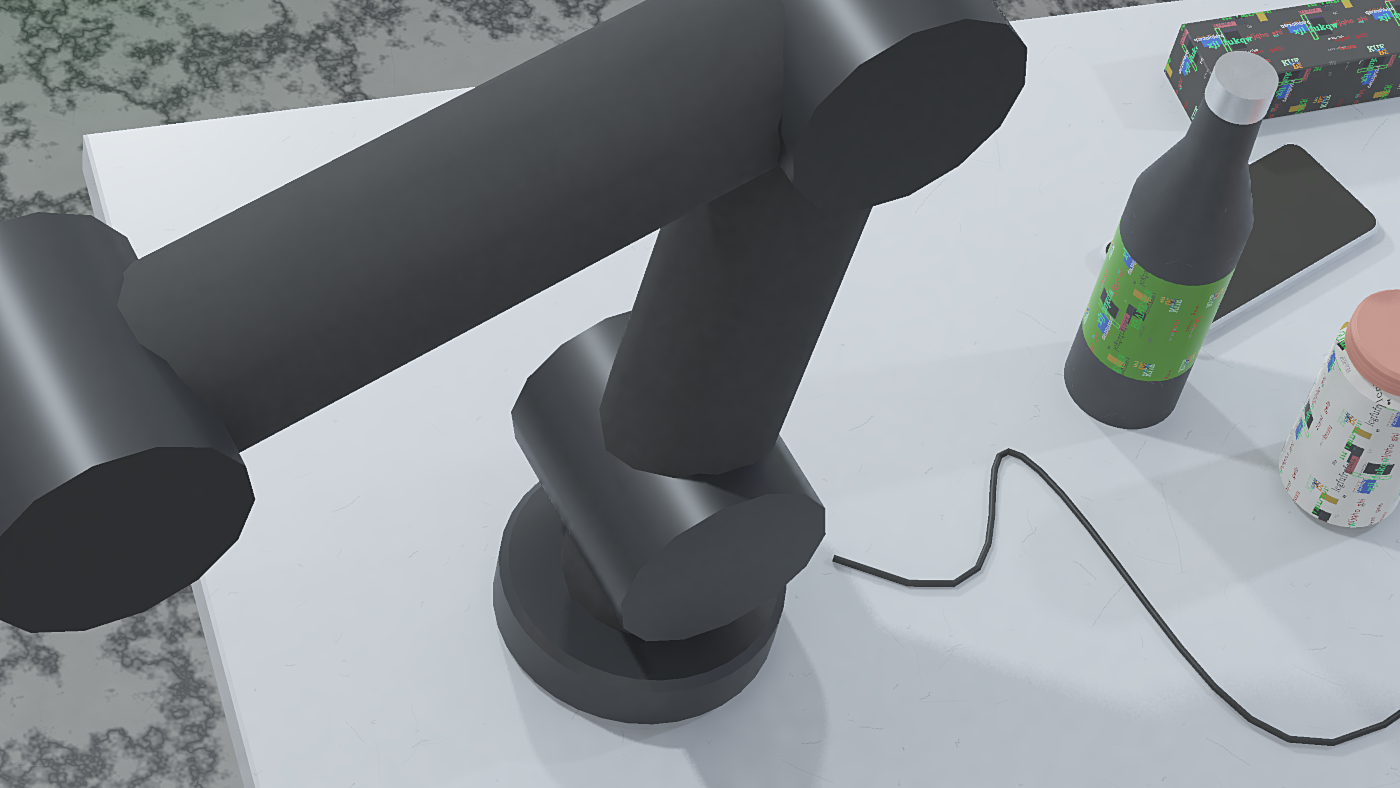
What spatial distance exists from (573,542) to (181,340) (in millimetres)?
389

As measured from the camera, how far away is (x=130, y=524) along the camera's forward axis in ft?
4.038

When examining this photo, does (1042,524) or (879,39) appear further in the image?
(1042,524)

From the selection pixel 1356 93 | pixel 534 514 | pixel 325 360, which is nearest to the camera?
pixel 325 360

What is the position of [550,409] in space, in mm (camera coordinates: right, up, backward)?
(-66, -7, -1556)

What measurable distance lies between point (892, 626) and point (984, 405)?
5.82 inches

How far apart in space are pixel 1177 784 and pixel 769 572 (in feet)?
0.755

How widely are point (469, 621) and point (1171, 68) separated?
53.9 cm

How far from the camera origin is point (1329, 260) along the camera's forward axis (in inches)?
73.06

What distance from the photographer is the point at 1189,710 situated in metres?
1.674

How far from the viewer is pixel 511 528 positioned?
64.35 inches

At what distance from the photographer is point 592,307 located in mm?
1767

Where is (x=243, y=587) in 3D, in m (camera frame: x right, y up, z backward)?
(-0.211, -0.090, -1.633)

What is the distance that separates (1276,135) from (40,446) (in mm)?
907

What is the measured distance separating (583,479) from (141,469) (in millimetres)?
361

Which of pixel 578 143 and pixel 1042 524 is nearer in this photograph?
pixel 578 143

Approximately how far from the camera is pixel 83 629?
1269 mm

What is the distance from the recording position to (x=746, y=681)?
1632 mm

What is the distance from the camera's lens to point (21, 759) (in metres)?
2.633

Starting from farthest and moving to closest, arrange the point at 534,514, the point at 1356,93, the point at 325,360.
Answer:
the point at 1356,93, the point at 534,514, the point at 325,360

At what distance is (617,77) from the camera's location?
4.258 feet

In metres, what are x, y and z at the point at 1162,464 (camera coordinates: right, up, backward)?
(0.231, -0.035, -1.762)

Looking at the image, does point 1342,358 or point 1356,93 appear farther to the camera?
point 1356,93
